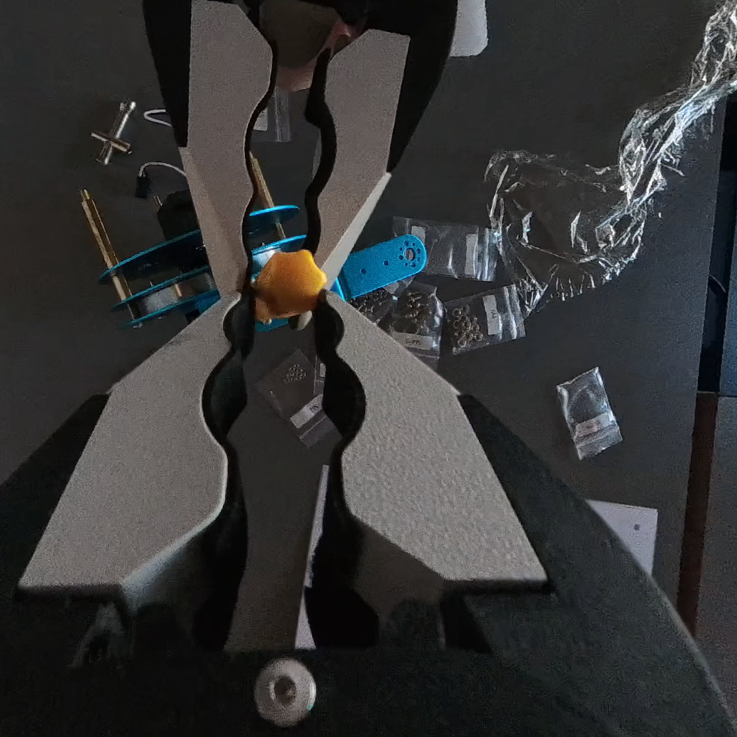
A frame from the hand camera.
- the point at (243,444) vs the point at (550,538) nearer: the point at (550,538)
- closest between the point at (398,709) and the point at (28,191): the point at (398,709)
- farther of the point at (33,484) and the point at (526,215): the point at (526,215)
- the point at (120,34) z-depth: 11.8 in
